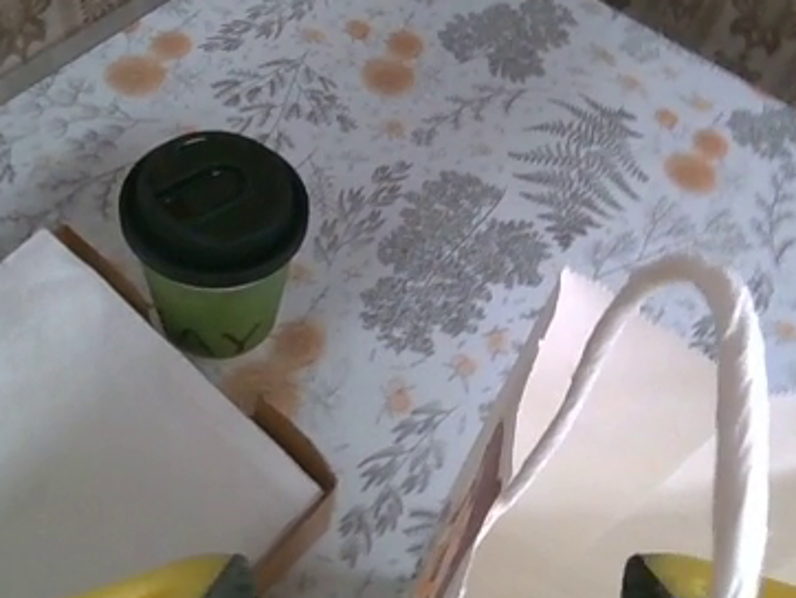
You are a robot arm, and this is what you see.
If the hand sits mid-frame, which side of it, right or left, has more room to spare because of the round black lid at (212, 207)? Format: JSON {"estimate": "right"}
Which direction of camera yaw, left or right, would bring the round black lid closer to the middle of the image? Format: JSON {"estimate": "left"}
